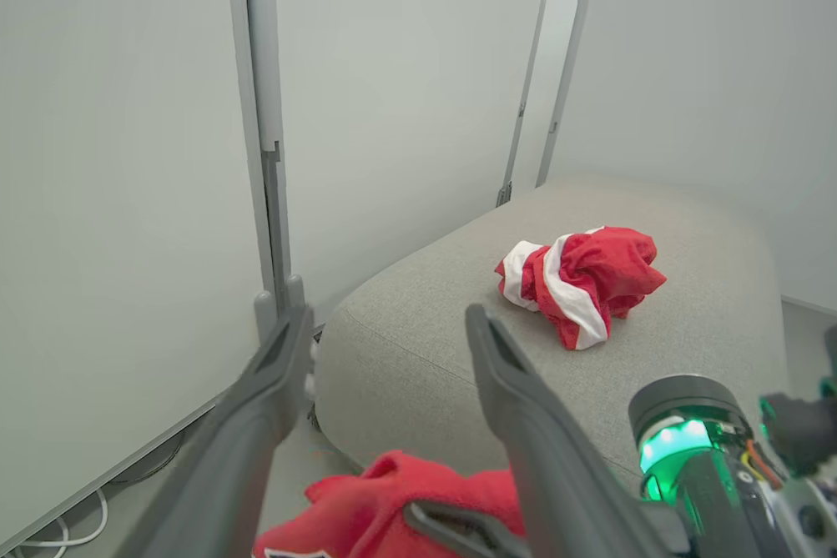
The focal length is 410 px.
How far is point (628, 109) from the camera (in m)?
1.235
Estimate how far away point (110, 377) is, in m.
0.560
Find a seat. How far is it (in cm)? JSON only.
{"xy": [410, 358], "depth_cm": 48.5}
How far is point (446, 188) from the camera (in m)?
1.218
